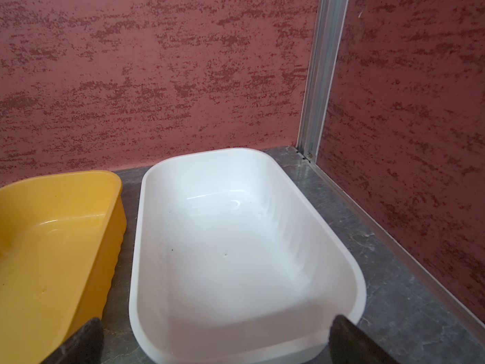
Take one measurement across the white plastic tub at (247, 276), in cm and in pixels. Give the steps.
Actual size ≈ 16.2 cm
Edge pixels: (131, 286), (337, 238)
Size in the image = √((337 − 131)² + (286 − 238)²) = 212 px
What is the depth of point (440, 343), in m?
0.184
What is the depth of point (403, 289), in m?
0.220
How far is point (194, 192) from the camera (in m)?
0.335
